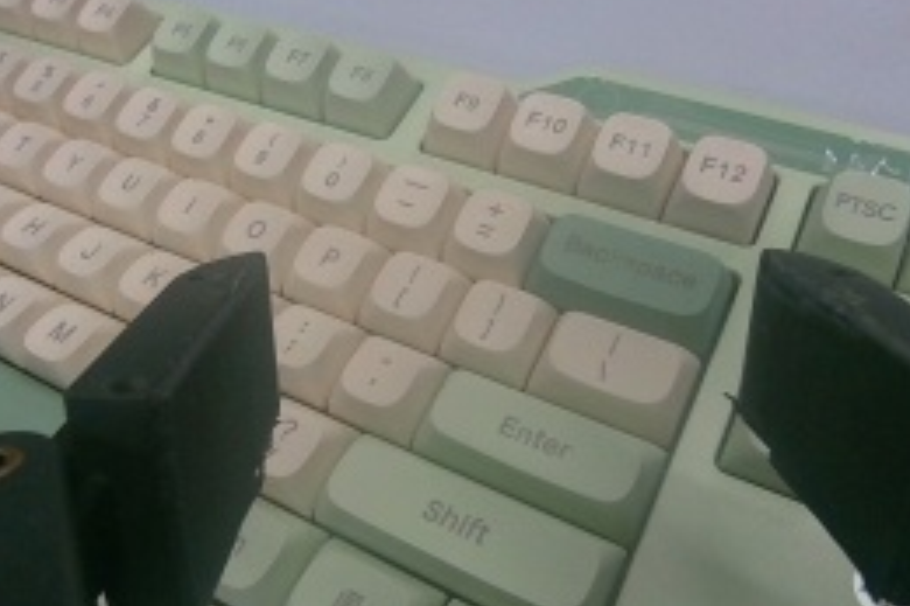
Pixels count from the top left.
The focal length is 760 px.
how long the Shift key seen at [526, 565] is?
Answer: Approx. 0.049 meters
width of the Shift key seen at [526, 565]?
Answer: Approx. 0.017 meters
